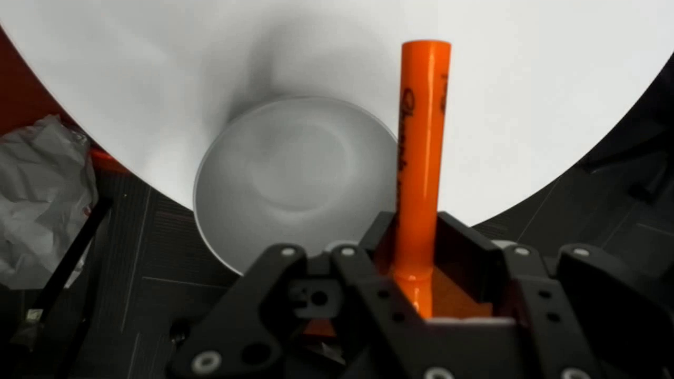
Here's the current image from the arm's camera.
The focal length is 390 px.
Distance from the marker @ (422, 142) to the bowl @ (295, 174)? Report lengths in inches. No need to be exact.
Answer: 9
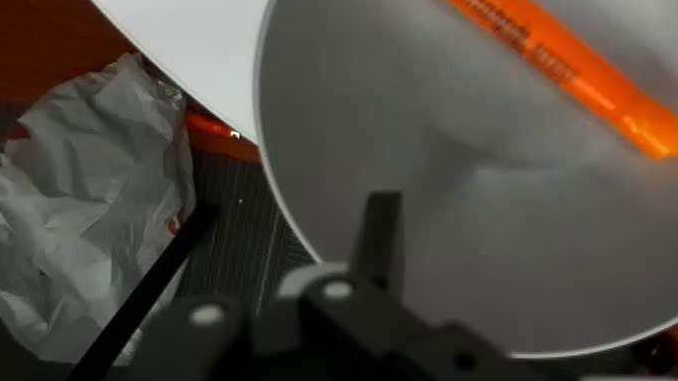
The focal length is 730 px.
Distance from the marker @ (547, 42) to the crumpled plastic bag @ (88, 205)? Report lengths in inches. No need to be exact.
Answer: 31
